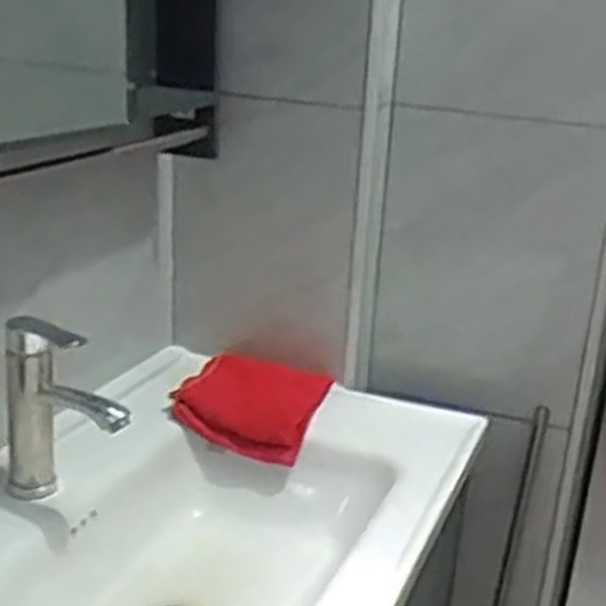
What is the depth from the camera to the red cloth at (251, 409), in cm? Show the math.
Edge pixels: (171, 392), (308, 427)
Real span across the view ≈ 18.5 cm
Apparent span = √((308 - 171)² + (427 - 392)²) = 141 px
Focal length ≈ 920 px
Distance = focal length · real span / apparent span = 920 · 18.5 / 141 = 120.7 cm
